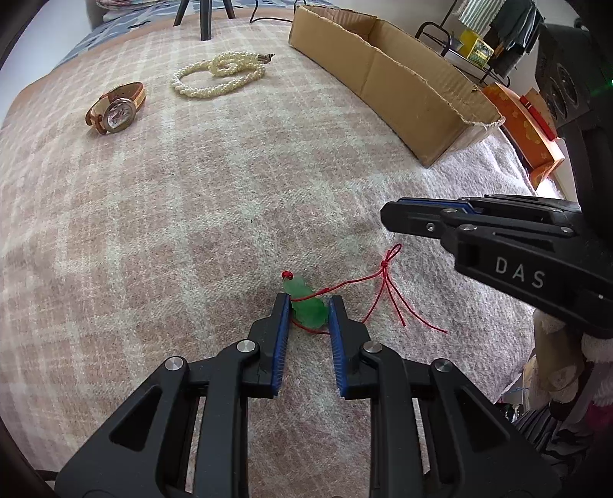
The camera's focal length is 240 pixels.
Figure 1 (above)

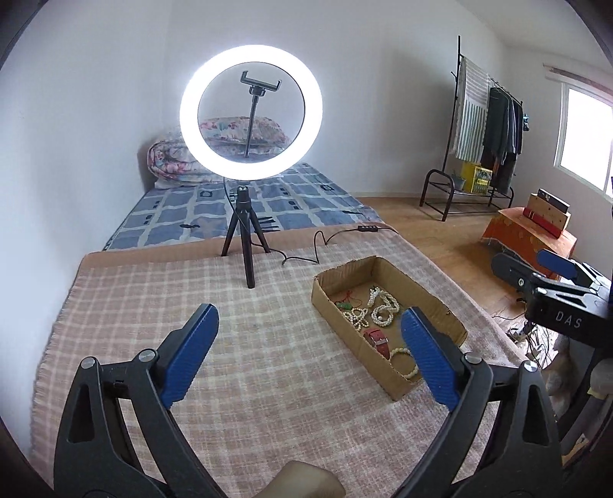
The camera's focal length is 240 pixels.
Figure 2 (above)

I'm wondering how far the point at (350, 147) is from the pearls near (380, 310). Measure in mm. 1635
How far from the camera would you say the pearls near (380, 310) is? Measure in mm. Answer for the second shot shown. 420
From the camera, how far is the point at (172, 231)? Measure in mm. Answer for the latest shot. 664
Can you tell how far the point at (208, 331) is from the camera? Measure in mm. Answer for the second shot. 97
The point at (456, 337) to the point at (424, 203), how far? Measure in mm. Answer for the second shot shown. 2008
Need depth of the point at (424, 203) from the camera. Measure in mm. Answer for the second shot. 2062
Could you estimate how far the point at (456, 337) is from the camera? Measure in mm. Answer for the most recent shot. 333
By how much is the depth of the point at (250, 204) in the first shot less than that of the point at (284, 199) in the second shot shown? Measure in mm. 839
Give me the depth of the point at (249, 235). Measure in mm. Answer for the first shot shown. 130
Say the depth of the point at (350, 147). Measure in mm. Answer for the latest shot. 1779
